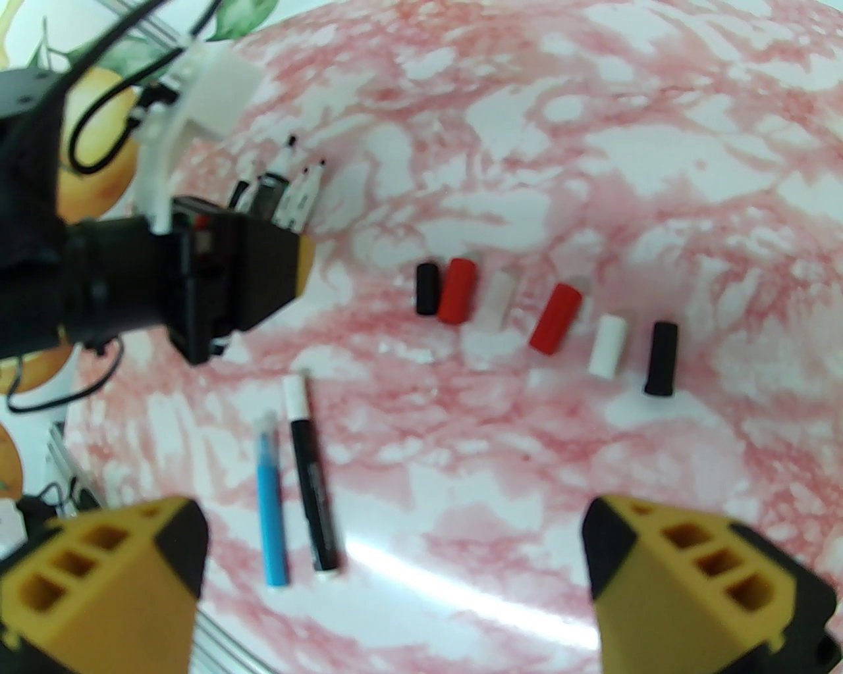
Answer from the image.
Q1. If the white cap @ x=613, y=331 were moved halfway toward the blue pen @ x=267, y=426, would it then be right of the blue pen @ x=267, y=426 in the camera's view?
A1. yes

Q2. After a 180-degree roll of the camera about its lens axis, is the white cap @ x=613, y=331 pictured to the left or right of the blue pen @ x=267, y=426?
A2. left

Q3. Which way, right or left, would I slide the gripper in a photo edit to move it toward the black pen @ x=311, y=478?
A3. left

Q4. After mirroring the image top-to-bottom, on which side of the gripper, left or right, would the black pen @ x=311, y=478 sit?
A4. left

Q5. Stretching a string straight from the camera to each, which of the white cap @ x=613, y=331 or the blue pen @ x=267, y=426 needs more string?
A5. the blue pen

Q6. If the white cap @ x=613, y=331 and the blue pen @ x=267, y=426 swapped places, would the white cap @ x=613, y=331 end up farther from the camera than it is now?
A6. yes

